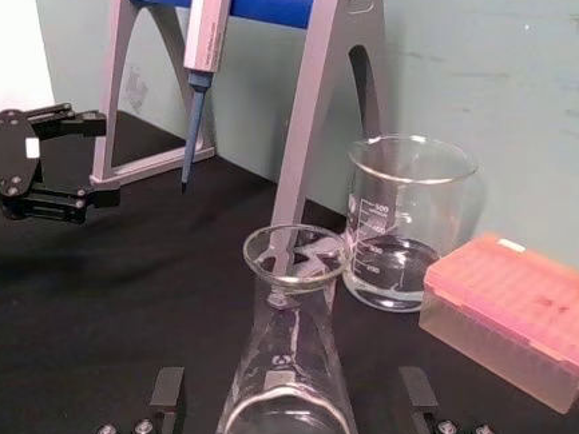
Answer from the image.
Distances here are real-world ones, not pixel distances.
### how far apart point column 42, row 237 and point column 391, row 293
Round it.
33 cm

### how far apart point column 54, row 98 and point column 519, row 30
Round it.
95 cm

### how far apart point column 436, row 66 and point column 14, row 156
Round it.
33 cm

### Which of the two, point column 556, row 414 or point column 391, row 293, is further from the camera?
Point column 391, row 293

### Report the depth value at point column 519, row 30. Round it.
38 cm

